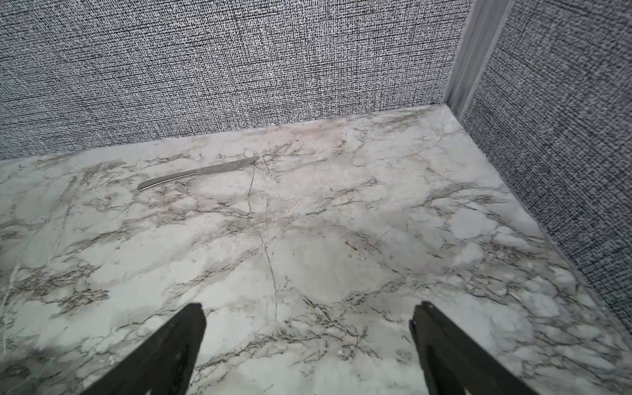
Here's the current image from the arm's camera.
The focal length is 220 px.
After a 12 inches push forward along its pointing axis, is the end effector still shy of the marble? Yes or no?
no
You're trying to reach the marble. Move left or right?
right
